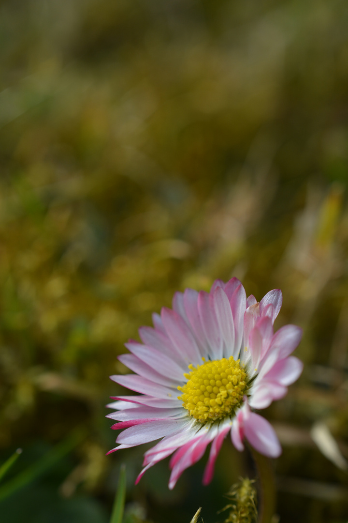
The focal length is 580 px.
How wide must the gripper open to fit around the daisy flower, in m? I'd say 0.023 m.
